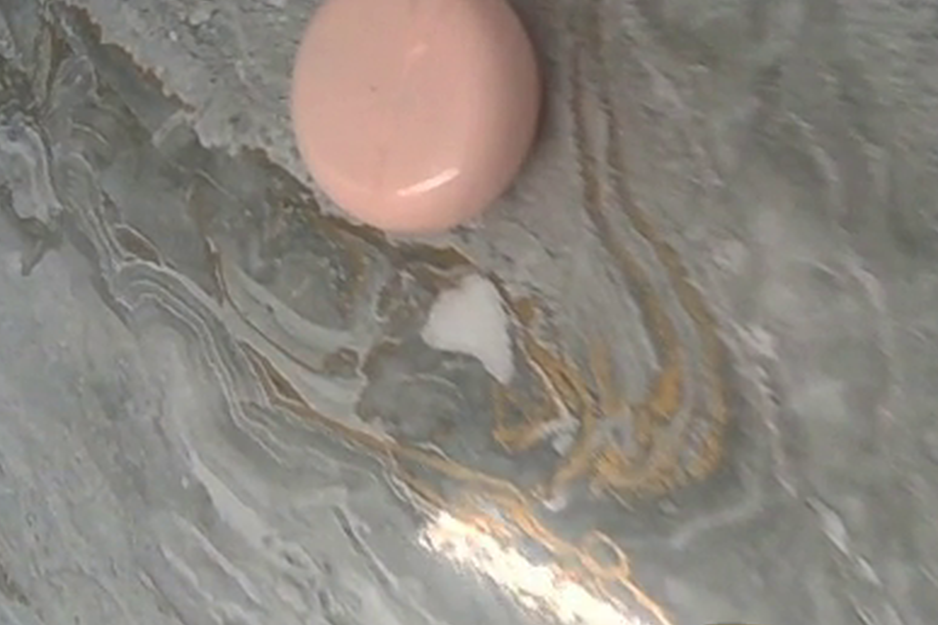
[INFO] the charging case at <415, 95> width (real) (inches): 2
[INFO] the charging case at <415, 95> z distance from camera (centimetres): 16
